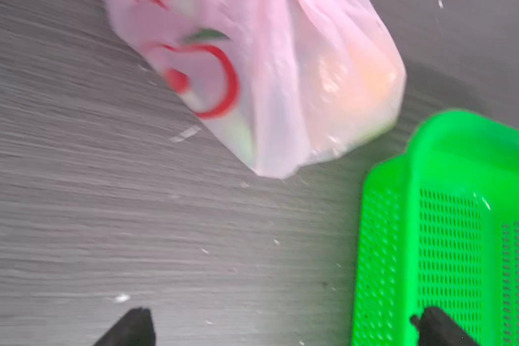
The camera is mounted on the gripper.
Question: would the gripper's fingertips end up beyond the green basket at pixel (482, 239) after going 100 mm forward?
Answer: Nope.

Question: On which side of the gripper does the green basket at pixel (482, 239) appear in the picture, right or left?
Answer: Right.

